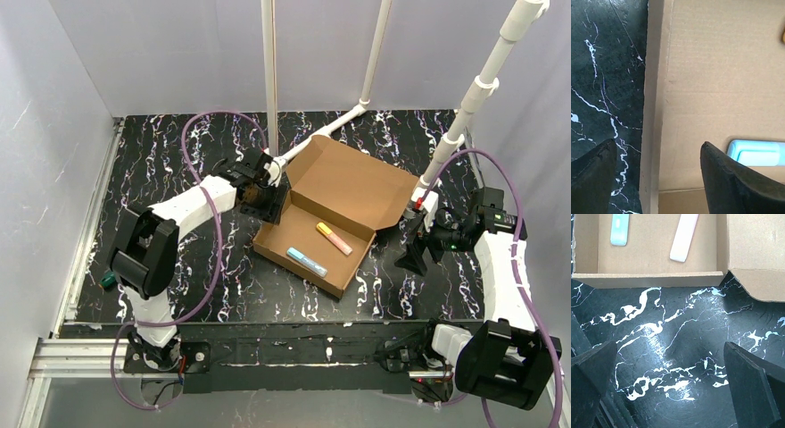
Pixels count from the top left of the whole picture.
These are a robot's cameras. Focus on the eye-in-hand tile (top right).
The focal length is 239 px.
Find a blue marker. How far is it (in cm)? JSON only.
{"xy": [783, 153], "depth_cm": 21.6}
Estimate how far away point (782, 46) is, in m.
0.195
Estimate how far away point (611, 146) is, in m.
0.133
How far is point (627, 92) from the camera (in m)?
0.187
